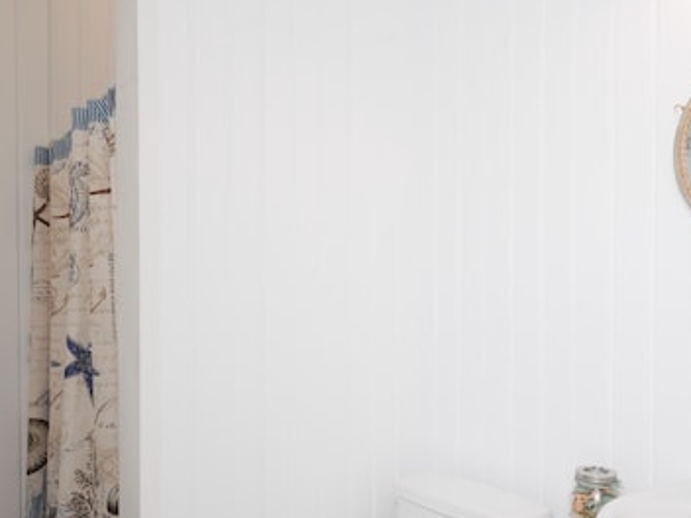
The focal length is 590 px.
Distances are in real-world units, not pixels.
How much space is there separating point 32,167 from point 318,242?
1.34 metres

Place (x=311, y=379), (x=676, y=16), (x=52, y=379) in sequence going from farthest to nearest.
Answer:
(x=52, y=379), (x=311, y=379), (x=676, y=16)

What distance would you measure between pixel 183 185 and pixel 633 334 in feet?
3.85

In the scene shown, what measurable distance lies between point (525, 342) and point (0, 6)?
2259 mm

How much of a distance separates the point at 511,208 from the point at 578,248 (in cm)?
25

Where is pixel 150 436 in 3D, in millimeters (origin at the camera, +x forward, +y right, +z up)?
(1384, -467, -429)

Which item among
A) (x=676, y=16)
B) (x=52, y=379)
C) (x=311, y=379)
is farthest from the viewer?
(x=52, y=379)

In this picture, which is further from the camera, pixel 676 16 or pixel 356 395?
pixel 356 395

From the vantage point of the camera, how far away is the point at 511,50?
175 cm

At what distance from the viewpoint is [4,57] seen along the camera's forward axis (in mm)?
2329

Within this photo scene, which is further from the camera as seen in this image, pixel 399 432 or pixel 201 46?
pixel 399 432

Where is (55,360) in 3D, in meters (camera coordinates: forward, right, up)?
(2.02, -1.00, -0.35)

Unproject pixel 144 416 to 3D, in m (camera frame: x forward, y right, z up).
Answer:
(1.38, -0.48, -0.38)

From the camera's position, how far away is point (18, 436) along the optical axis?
226cm

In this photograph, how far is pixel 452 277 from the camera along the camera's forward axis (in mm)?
1880

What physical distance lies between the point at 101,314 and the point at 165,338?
441 millimetres

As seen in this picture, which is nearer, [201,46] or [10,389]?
[201,46]

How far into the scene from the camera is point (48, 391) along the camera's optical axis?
89.2 inches

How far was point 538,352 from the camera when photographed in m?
1.62

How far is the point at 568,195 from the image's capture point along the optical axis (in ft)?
5.20

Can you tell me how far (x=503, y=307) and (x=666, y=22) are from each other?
0.81m

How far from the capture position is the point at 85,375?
5.98 ft

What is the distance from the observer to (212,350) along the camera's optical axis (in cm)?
150
